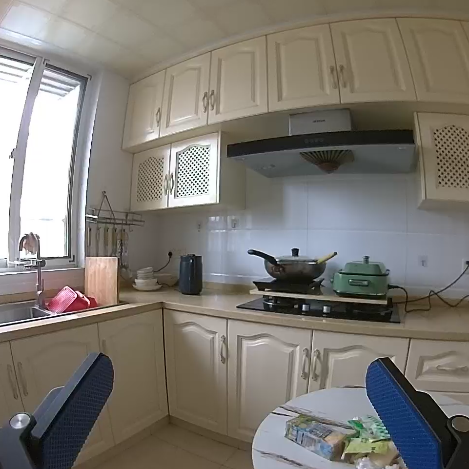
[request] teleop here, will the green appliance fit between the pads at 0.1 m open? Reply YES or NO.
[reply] NO.
